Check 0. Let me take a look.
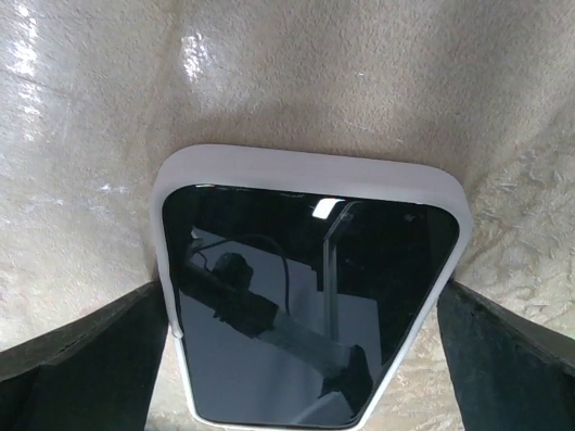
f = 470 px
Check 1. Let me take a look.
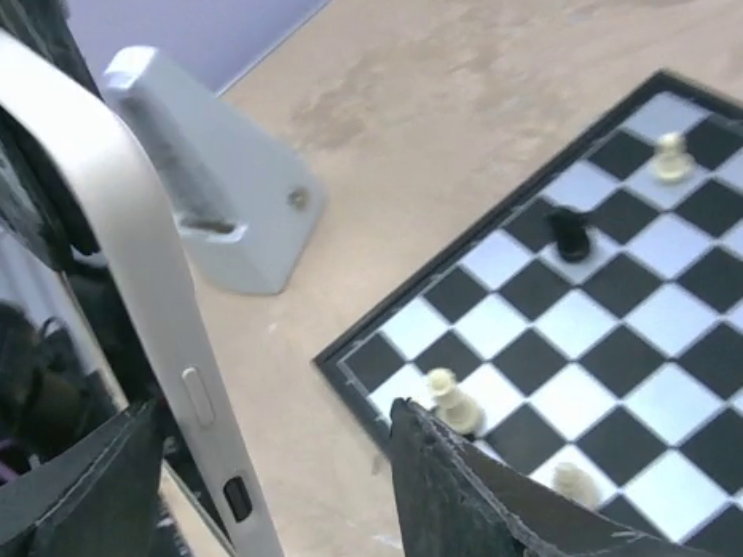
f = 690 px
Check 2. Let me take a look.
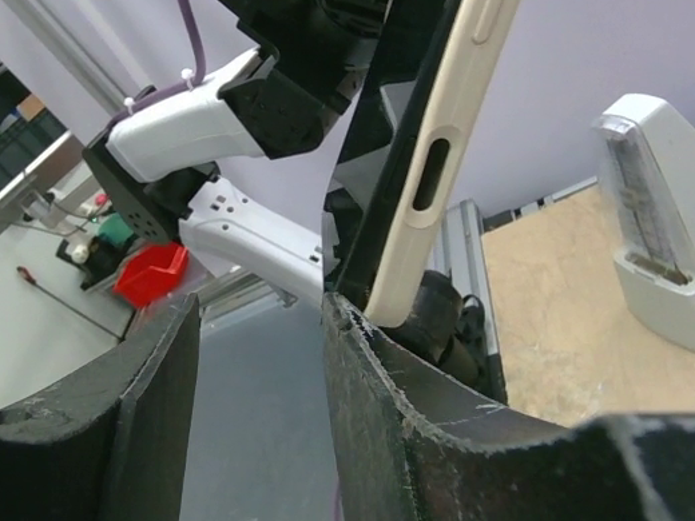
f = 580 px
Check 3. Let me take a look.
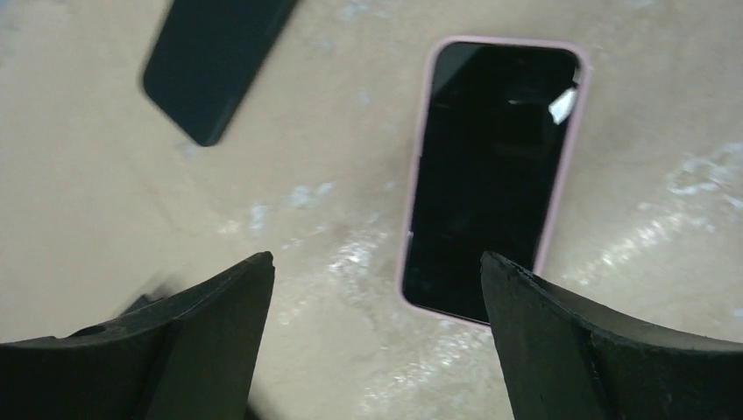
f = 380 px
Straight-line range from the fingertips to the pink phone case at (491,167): 0.091 m.
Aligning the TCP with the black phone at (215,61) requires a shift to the left.
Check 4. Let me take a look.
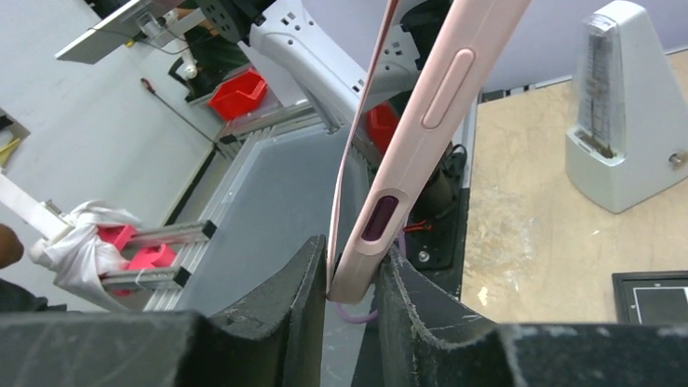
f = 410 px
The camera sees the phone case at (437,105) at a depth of 0.078 m.
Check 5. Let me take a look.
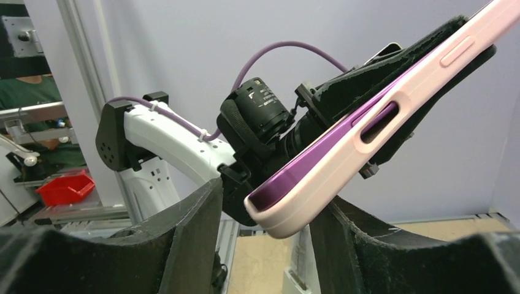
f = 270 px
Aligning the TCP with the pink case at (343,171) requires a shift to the right.
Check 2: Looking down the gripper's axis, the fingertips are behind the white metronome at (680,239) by 0.194 m.
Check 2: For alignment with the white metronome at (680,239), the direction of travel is right.
